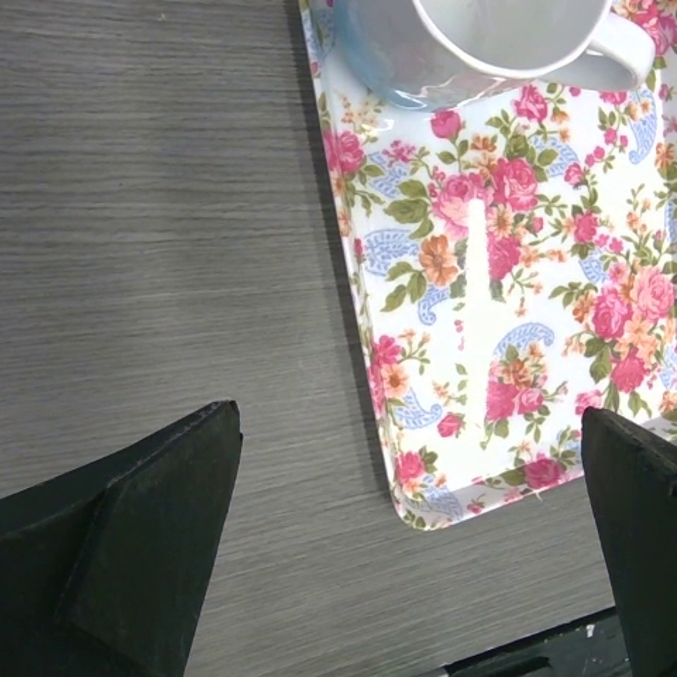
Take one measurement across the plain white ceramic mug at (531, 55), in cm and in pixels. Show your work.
Actual size ~ 12.8 cm
Endpoints: (346, 55), (653, 55)
Apparent size = 653 - 346 = 307 px
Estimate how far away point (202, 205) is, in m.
0.265
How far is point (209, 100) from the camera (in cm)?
25.9
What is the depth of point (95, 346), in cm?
25.9
